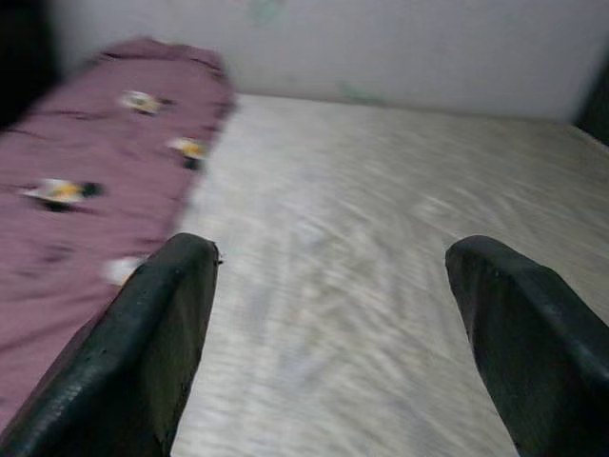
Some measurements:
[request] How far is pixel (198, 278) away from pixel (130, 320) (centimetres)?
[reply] 2.4
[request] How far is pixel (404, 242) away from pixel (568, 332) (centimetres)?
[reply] 70.8
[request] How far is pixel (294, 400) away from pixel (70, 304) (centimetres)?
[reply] 33.3
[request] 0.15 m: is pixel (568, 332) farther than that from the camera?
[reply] No
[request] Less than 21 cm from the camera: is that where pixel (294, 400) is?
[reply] No
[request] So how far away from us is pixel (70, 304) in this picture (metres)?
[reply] 0.536
